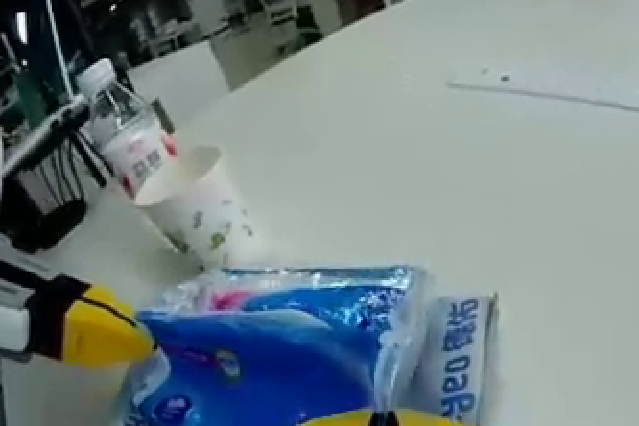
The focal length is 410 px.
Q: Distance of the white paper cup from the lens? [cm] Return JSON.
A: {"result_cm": 23.3}
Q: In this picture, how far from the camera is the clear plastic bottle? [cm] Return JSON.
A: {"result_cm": 26.0}
